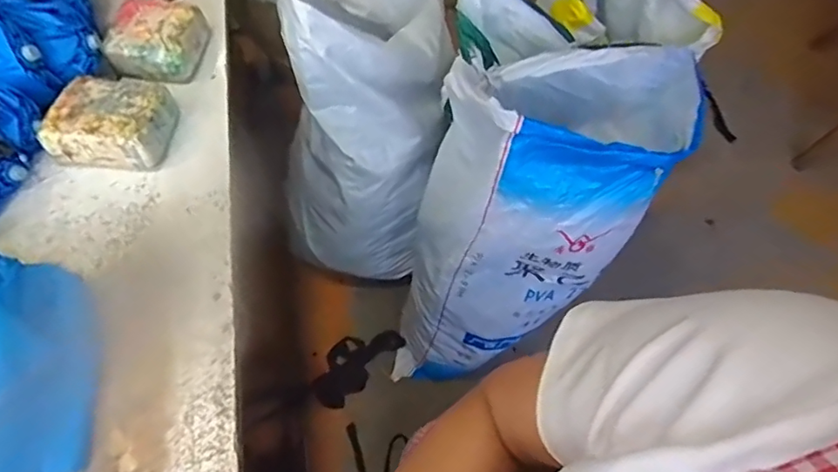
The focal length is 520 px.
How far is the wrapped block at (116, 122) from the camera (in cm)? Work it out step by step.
Endpoints: (44, 117), (174, 128)
Real size ≈ 19.0 cm
Size in pixels = √((174 - 44)² + (128 - 117)²) = 130 px
Distance from the camera = focal length · real size / size in pixels = 520 · 19.0 / 130 = 76.0 cm
